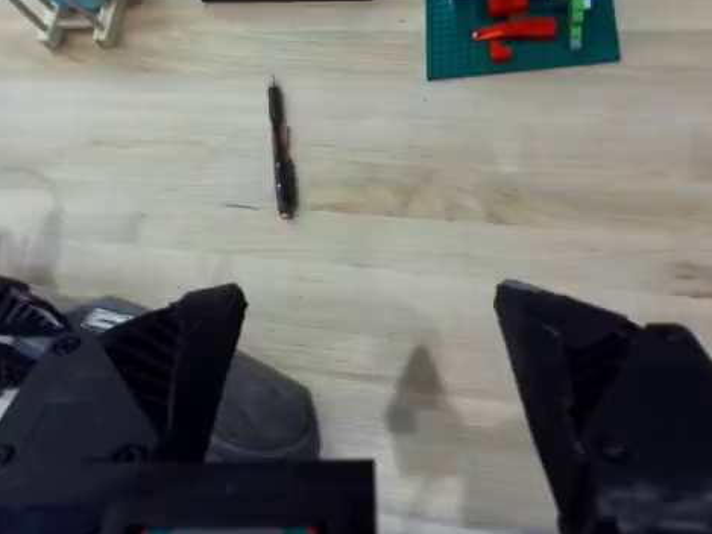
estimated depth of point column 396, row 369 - 16.8 in
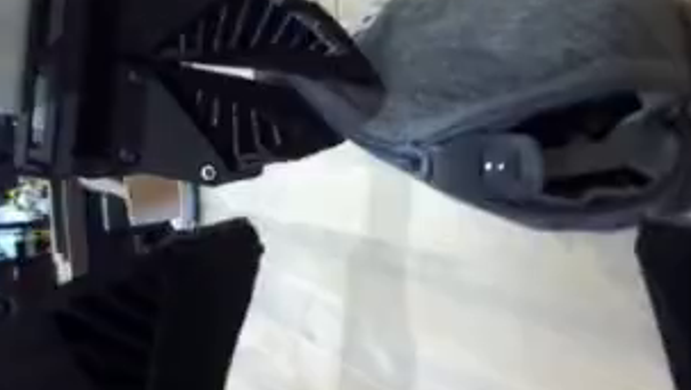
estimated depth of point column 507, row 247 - 14.7 in
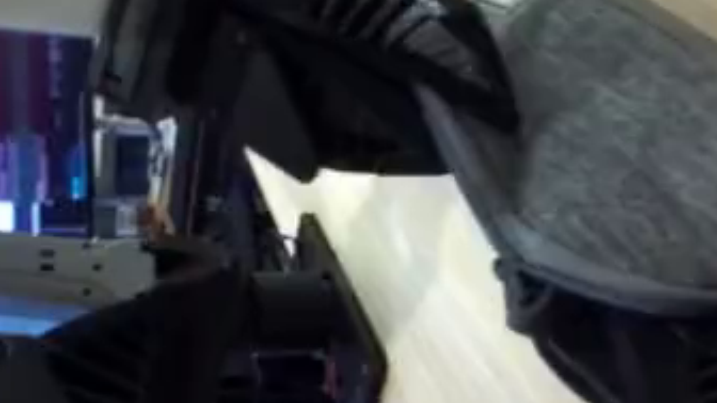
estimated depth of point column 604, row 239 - 7.2 in
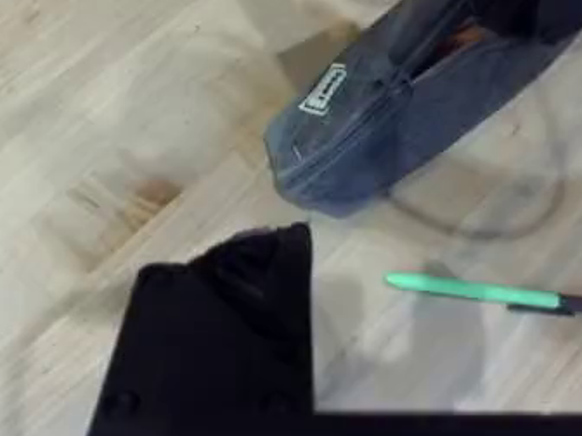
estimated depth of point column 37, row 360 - 14.3 in
